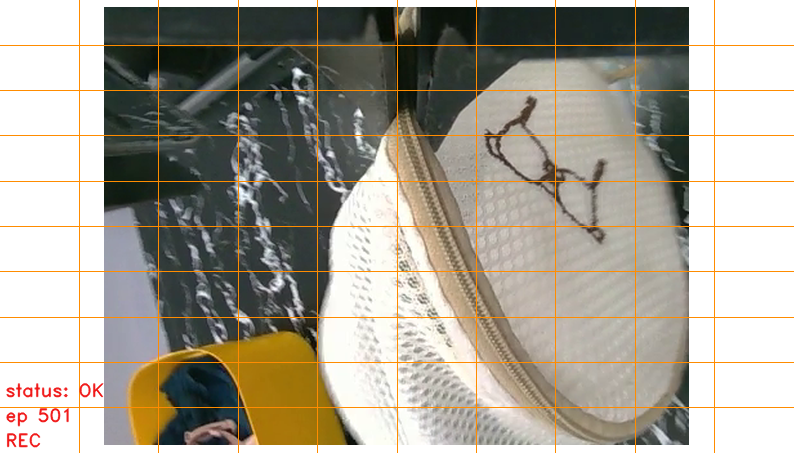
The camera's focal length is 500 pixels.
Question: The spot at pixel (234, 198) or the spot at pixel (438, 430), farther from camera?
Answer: spot at pixel (234, 198)

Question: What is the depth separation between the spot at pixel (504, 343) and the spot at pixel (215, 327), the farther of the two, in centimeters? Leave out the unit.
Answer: 53.0

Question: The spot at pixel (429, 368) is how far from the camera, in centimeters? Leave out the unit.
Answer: 14.2

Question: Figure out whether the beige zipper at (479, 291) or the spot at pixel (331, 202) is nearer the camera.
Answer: beige zipper at (479, 291)

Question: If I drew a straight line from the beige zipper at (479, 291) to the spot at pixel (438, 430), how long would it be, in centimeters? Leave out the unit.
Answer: 5.1

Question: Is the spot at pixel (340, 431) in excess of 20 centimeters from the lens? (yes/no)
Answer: yes

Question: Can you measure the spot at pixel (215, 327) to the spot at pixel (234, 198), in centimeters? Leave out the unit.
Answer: 17.5

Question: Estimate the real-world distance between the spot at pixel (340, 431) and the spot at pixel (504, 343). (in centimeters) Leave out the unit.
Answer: 45.5

